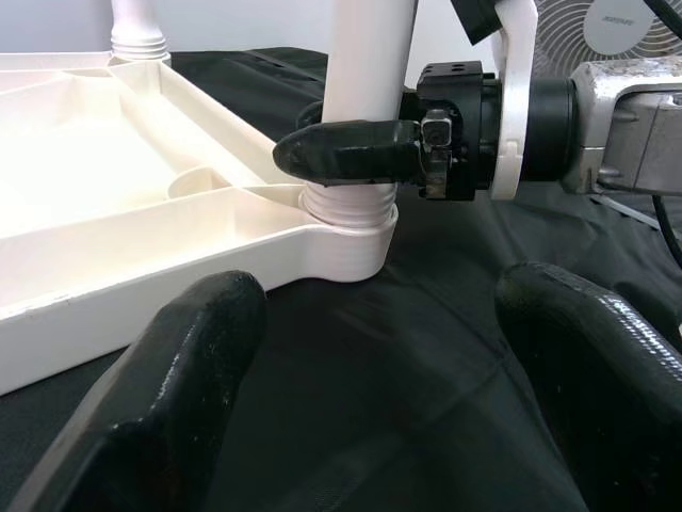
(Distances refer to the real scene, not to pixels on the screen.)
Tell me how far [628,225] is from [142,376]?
37.2 centimetres

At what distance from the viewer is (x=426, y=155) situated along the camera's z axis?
0.578 feet

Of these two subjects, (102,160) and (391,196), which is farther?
(102,160)

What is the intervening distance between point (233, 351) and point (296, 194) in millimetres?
166

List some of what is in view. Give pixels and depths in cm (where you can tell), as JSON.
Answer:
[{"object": "corner socket", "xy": [347, 229], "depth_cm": 22.5}, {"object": "grey fan", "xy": [613, 31]}]

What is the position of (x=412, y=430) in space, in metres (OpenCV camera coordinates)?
(0.029, 0.075, 0.185)

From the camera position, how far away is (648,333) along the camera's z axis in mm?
65

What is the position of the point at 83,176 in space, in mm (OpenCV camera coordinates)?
(-172, -51, 283)

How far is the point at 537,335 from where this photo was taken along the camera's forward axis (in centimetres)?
8.3

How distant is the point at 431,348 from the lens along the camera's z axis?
222mm

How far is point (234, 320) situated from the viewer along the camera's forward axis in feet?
0.269

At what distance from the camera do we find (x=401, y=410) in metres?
0.192

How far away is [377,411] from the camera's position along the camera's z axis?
0.624ft

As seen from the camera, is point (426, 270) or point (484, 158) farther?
point (426, 270)

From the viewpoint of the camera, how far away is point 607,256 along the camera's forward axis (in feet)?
0.968

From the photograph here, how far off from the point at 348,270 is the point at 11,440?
6.31 inches

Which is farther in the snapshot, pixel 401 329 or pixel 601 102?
pixel 401 329
